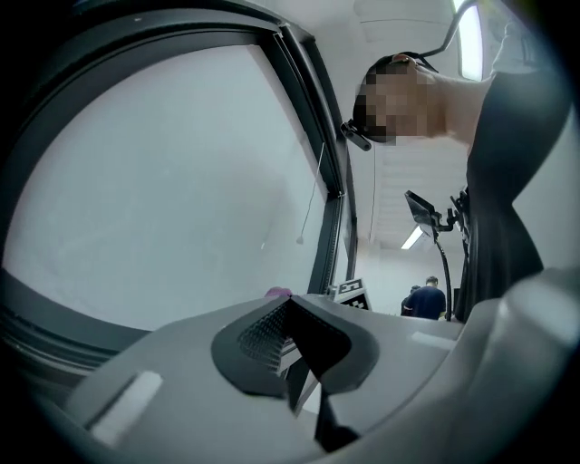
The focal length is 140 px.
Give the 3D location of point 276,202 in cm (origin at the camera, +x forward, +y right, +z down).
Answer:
(38.1, -3.9, -8.3)

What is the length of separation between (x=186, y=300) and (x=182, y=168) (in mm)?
205

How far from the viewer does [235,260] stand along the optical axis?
26.1 centimetres

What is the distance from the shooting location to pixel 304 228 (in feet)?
1.789

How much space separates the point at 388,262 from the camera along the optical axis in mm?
3191

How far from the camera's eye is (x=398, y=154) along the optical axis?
1.343m

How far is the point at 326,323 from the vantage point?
2.63 inches

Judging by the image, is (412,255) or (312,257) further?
(412,255)

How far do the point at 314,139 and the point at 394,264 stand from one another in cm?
398.4

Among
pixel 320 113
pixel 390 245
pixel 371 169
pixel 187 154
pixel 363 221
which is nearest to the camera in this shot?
pixel 187 154

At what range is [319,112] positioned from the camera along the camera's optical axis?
0.420m

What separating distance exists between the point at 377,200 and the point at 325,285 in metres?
2.200

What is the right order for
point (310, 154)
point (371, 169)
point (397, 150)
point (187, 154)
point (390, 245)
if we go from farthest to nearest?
point (390, 245), point (371, 169), point (397, 150), point (310, 154), point (187, 154)

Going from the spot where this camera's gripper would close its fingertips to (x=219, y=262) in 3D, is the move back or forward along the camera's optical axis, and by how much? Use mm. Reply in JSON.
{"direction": "forward", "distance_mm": 121}

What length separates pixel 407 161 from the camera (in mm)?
1373

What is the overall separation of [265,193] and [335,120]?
139.6cm

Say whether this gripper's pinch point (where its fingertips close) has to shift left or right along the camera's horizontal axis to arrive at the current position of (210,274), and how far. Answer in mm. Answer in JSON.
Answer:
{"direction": "left", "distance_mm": 147}

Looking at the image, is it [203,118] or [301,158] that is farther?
[301,158]

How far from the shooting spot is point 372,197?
2.068 meters

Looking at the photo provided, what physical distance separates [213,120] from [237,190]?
14.5cm

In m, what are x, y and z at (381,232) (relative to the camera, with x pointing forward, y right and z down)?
(3.046, 2.281, 0.021)

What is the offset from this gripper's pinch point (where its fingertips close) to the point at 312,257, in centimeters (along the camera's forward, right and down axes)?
(52.1, 9.4, 7.0)

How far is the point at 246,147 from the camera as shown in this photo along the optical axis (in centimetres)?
26.6

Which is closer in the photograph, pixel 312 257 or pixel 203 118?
pixel 203 118

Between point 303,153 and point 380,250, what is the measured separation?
12.599 ft

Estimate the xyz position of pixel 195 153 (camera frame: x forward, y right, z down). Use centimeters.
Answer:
(17.6, -15.2, -12.5)

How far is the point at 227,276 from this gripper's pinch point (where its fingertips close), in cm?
19.1
